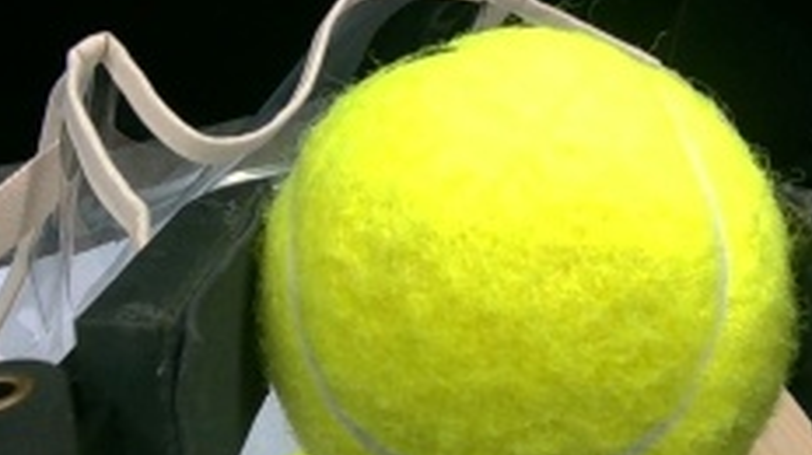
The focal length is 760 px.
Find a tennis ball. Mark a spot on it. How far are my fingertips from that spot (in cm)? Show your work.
Where the fingertips would meet: at (513, 246), depth ≈ 11.2 cm
Tennis ball: at (530, 288), depth ≈ 5.9 cm
Ahead = object depth − fingertip depth = 5.9 − 11.2 = -5.3 cm
Right of the fingertips ≈ -0.3 cm
Down from the fingertips ≈ -0.1 cm
Distance = √(ahead² + right² + down²) = √((-5.3)² + (-0.3)² + (-0.1)²) = 5.3 cm
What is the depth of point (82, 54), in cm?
25.0
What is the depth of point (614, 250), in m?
0.060
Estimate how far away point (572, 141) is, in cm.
6.2
